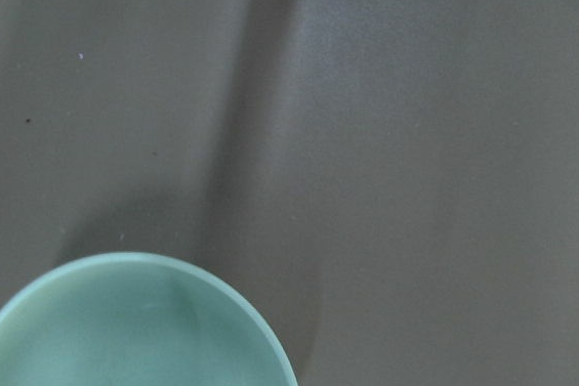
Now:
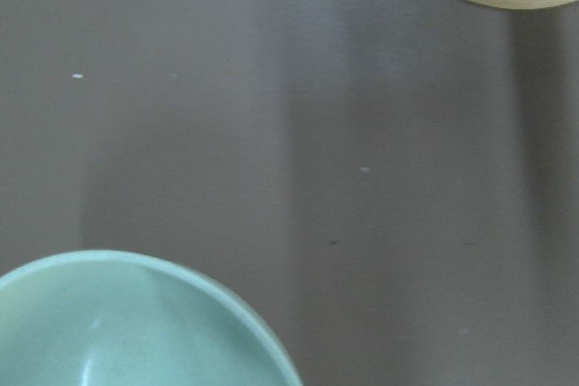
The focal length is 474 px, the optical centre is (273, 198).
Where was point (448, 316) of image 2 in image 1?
[115, 219]
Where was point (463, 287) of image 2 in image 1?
[138, 194]
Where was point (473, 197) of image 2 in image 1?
[173, 109]
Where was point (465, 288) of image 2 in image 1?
[139, 195]
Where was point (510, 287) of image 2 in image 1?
[181, 204]
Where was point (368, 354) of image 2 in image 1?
[29, 240]
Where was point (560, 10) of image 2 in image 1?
out of view
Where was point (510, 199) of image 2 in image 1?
[206, 120]
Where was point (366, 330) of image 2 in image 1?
[34, 215]
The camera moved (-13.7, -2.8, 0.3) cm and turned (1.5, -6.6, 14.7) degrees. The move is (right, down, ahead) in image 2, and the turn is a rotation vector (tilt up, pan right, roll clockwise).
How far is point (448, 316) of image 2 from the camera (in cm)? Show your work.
Match in image 1: (115, 219)
Lens distortion: small
Corrected for the turn = (115, 219) rotated by (-1.5, 6.6, -14.7) degrees = (184, 262)
Parallax in x = 184 - 448 = -264 px
Pixels from centre = 184 - 273 = -89 px
Depth = (focal length * move right - pixels from centre * move ahead) / parallax = (474 * (-13.7) - (-89) * 0.3) / (-264) = (-6493.8 - (-26.7)) / (-264) = -6467.1 / (-264) = 24.5 cm
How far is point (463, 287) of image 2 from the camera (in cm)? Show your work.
Match in image 1: (138, 194)
Lens distortion: small
Corrected for the turn = (138, 194) rotated by (-1.5, 6.6, -14.7) degrees = (200, 233)
Parallax in x = 200 - 463 = -263 px
Pixels from centre = 200 - 273 = -73 px
Depth = (focal length * move right - pixels from centre * move ahead) / parallax = (474 * (-13.7) - (-73) * 0.3) / (-263) = (-6493.8 - (-21.9)) / (-263) = -6471.9 / (-263) = 24.6 cm
